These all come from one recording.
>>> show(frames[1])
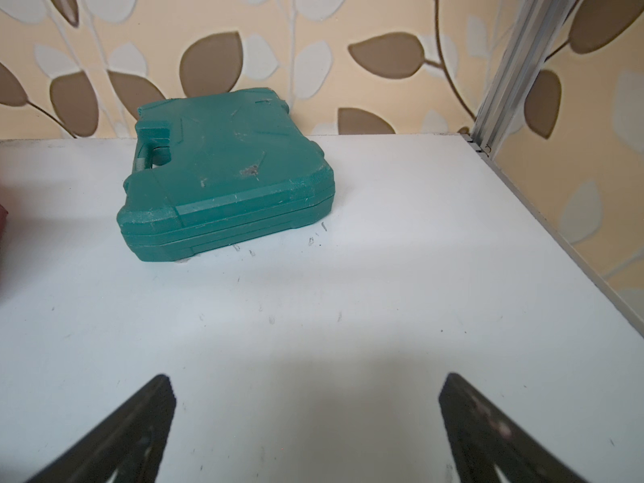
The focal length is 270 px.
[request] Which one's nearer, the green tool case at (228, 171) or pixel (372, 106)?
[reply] green tool case at (228, 171)
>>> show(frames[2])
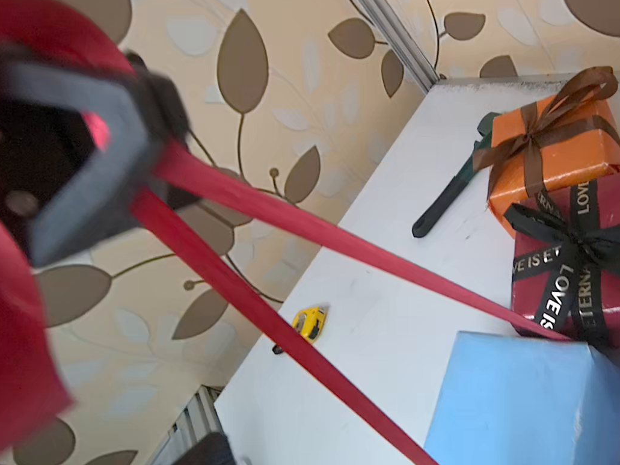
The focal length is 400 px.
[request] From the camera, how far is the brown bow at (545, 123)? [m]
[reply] 0.402
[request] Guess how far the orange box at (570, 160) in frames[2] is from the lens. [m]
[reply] 0.358
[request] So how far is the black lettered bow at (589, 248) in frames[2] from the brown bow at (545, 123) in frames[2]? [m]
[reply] 0.171
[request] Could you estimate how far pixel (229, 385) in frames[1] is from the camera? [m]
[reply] 0.178
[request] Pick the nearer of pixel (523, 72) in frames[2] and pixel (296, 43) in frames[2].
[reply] pixel (523, 72) in frames[2]
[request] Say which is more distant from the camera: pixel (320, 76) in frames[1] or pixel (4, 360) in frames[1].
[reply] pixel (320, 76) in frames[1]
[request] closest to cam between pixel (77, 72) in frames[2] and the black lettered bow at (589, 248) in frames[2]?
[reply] pixel (77, 72) in frames[2]
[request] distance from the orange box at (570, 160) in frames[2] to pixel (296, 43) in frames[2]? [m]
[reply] 0.571
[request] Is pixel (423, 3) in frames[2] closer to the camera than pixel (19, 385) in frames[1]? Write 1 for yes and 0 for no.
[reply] 0
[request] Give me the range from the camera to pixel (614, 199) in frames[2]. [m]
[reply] 0.303
